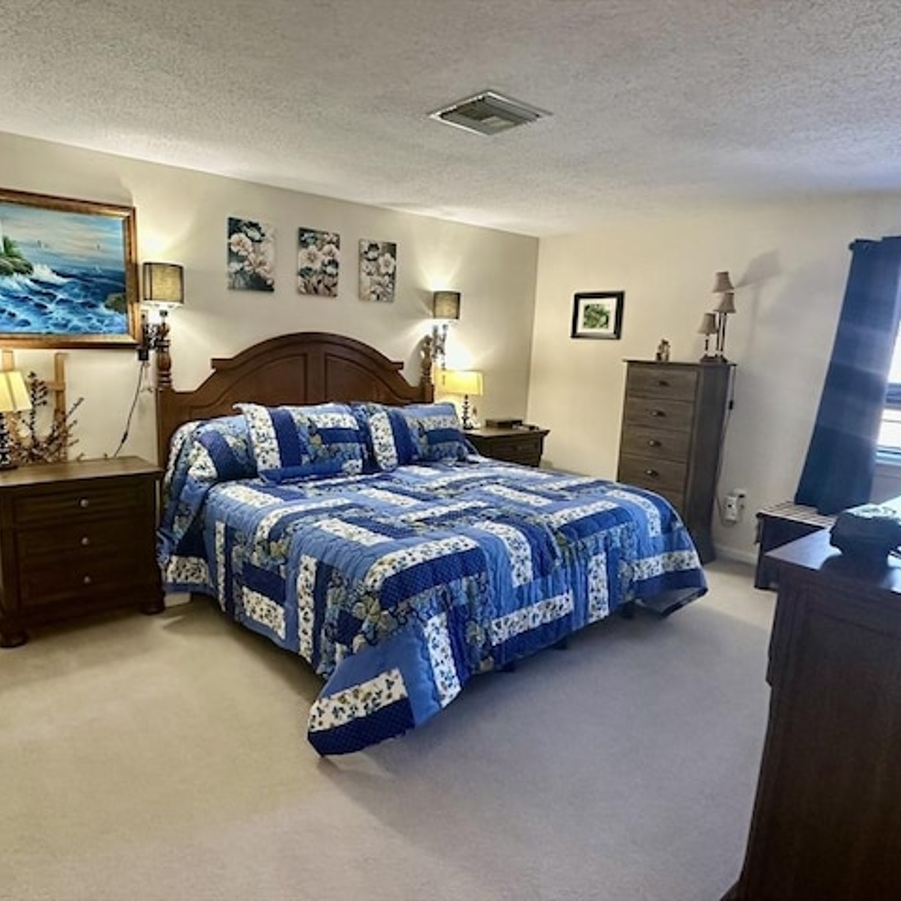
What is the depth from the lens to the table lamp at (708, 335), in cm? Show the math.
Opposite edges: (709, 311), (709, 360)
Real size across the view: about 32.0 cm
Size in pixels = 360 - 311 = 49 px
Focal length: about 640 px
Distance = focal length * real size / size in pixels = 640 * 32.0 / 49 = 418.0 cm
